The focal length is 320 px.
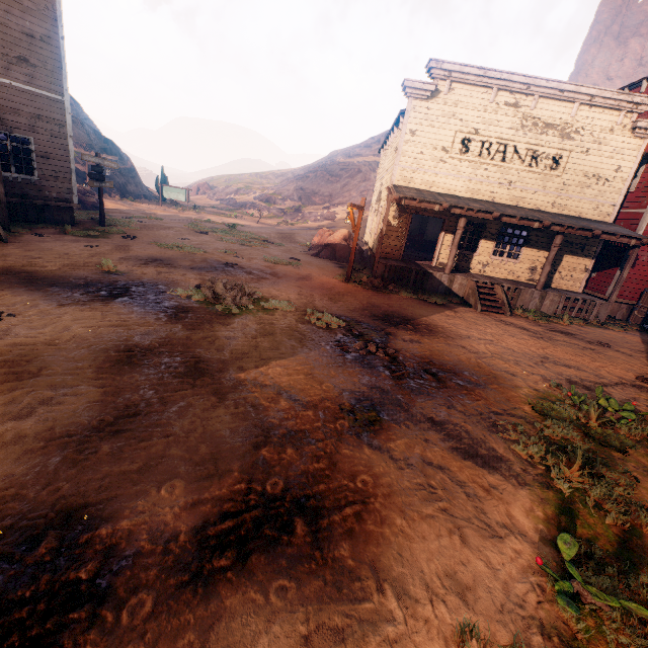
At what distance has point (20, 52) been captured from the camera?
11672 mm

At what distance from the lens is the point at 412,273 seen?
14.0 metres

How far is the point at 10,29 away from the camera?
1132cm

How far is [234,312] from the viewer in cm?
777

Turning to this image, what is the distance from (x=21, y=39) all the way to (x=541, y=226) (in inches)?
807

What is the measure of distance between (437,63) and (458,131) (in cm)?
261

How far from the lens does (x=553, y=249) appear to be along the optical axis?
13.4m

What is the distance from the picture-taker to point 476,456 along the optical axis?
4.37 metres

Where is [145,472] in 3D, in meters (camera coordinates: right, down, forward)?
(-1.79, 1.49, 3.25)

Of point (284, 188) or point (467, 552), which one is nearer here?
point (467, 552)

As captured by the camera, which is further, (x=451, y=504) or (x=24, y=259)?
(x=24, y=259)

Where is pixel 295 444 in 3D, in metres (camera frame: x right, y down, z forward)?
(-0.36, 1.49, 3.99)

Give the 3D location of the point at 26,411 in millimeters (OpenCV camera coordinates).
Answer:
(-3441, 1014, 3752)

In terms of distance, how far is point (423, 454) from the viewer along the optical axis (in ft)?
13.8

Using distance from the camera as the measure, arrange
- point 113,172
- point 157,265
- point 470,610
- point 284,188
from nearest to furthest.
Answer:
point 470,610 < point 157,265 < point 113,172 < point 284,188

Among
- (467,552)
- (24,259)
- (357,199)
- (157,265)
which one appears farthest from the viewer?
(357,199)

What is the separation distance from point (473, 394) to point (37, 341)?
736 centimetres

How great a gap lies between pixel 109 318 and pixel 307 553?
5.68m

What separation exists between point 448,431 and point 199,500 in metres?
3.45

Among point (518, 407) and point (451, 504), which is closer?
point (451, 504)

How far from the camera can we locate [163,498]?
9.92 feet

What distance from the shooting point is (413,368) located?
670cm

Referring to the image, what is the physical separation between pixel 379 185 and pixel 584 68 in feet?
306
